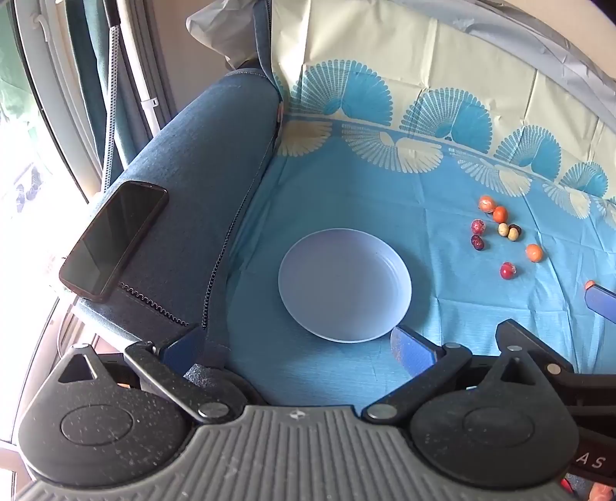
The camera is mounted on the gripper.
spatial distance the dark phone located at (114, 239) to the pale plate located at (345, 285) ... 0.325 meters.
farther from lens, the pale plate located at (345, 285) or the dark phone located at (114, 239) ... The pale plate.
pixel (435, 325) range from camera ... 0.392 meters.
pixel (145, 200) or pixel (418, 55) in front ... Pixel (145, 200).
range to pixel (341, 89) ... 0.621 meters.
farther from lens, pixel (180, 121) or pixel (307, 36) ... Pixel (307, 36).
